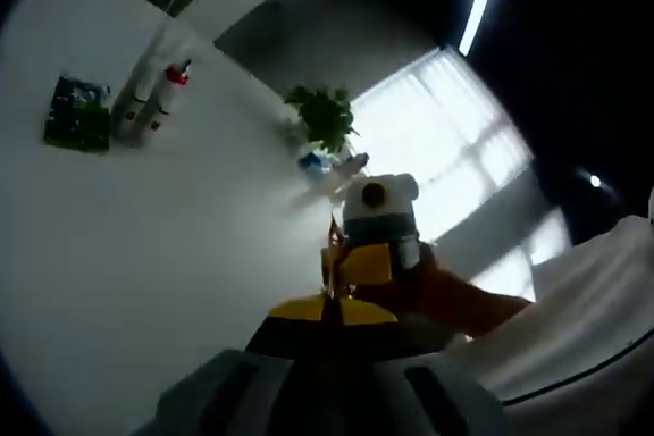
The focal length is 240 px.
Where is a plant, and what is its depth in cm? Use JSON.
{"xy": [325, 109], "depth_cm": 109.8}
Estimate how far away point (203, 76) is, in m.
0.666
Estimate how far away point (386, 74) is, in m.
2.428
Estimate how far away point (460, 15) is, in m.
1.983
